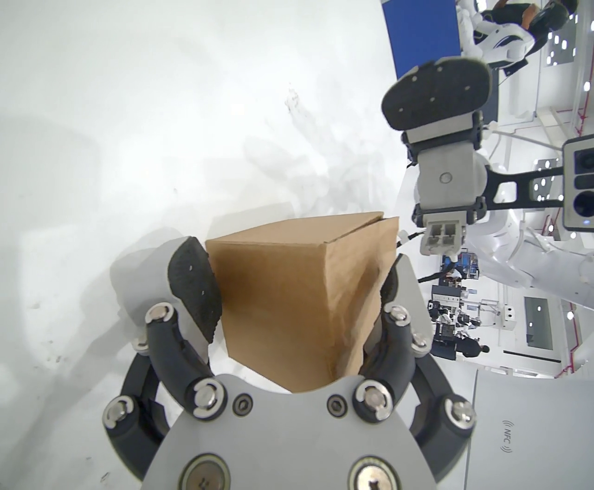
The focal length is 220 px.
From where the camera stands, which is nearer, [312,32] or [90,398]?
[90,398]

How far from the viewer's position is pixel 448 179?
0.552 ft

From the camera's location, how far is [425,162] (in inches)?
6.77

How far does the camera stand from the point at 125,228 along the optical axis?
0.099 m

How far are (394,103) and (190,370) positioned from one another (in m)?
0.165

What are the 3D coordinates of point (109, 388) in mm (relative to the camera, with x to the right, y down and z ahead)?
(-82, 63, 95)

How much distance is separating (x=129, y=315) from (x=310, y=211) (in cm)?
16.6

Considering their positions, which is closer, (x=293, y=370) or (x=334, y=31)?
(x=293, y=370)

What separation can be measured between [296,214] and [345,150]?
0.435 feet

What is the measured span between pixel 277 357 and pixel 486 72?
0.176m

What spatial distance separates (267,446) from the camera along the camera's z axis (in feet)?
0.166

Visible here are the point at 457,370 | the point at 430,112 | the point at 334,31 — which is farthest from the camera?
the point at 457,370

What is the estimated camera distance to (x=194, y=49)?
0.390 feet

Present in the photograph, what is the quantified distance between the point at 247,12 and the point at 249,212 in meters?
0.142

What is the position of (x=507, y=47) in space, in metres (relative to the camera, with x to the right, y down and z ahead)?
(1.527, -1.427, 1.328)

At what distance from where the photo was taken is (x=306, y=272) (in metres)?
0.086

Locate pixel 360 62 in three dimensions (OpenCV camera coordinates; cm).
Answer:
(10.0, -26.5, 29.9)

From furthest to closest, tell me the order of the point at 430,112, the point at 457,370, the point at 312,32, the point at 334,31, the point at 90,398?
the point at 457,370, the point at 334,31, the point at 312,32, the point at 430,112, the point at 90,398

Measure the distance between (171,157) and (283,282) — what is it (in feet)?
0.288

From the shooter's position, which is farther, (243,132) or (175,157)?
(243,132)

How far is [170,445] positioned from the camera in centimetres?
5.1

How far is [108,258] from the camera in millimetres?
95

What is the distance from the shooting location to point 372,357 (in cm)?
7.5
